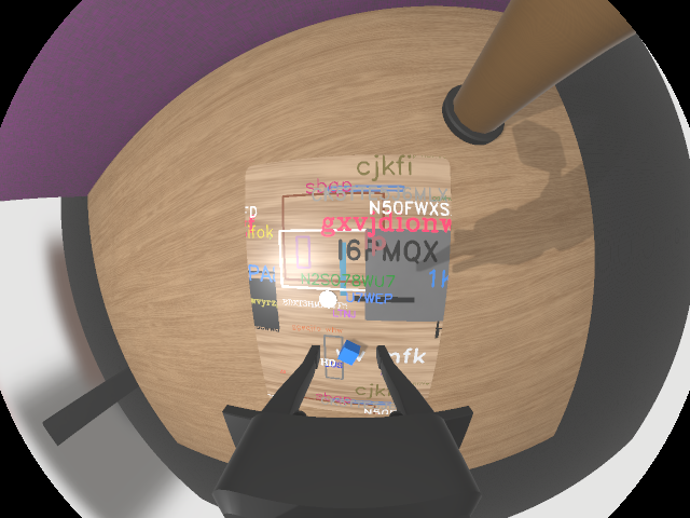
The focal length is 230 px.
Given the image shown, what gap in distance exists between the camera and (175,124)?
1.032 feet

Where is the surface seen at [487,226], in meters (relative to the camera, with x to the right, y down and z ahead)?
(0.193, -0.044, 0.266)

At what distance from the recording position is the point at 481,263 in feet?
0.904

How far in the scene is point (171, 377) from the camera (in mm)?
427

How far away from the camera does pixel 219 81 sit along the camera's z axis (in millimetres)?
288

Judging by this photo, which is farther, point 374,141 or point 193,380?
point 193,380

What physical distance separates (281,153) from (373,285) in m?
0.224

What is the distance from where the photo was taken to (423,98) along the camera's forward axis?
9.89 inches

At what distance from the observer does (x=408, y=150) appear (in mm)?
268

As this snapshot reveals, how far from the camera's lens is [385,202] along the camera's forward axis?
284 millimetres

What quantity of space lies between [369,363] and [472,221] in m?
0.252

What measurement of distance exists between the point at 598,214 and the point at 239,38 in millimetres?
1619

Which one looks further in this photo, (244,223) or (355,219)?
(244,223)

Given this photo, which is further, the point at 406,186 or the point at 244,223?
the point at 244,223

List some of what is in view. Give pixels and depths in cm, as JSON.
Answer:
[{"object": "coin", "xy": [328, 299], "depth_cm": 31.4}, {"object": "block", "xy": [348, 352], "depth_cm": 30.0}]

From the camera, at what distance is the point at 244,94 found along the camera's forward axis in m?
0.287

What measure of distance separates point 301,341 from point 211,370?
0.798 feet

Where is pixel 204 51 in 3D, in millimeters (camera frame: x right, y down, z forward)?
(-243, -359, 225)
